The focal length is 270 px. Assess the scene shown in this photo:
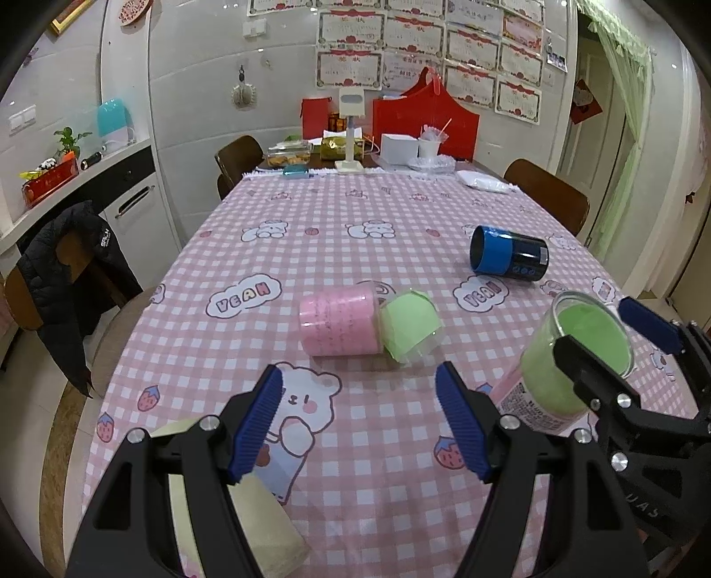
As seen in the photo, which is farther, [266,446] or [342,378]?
[342,378]

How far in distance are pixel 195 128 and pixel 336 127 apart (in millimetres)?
688

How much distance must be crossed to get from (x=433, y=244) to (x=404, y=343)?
0.244 m

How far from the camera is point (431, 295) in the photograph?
1.072 feet

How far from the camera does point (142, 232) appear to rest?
0.979 metres

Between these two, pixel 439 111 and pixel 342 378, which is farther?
pixel 439 111

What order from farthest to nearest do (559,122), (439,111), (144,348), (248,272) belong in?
(559,122) → (439,111) → (248,272) → (144,348)

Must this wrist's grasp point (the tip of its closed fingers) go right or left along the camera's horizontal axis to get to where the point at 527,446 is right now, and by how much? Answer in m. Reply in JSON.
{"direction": "right", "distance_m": 0.050}

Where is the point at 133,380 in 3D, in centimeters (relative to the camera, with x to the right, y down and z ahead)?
(-23.7, 8.8, 20.6)

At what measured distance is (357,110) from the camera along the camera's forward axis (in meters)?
0.579

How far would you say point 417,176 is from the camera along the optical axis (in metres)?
0.682

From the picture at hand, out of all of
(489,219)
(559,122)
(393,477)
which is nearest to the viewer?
(393,477)

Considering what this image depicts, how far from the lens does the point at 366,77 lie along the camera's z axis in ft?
2.877

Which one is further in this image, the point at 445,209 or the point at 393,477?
the point at 445,209

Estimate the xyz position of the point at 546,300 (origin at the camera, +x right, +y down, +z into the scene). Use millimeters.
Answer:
(275, 4, 331)

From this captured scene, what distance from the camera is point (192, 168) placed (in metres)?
1.065

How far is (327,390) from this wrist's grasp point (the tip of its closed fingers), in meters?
0.112

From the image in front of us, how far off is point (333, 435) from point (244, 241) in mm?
330

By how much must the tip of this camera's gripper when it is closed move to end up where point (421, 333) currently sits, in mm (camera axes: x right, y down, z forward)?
(53, -6, 90)

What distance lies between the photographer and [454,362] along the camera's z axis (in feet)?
0.836

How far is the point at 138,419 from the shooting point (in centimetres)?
17.8

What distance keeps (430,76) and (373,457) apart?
115.6 cm

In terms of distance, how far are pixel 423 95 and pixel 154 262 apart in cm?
142.9

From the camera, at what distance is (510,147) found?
3.552ft

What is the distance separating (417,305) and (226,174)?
65.6cm

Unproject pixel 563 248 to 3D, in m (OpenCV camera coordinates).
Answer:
(0.439, -0.105, 0.458)

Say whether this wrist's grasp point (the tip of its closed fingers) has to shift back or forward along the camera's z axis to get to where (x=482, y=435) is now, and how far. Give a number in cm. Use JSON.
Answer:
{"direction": "back", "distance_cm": 6.2}
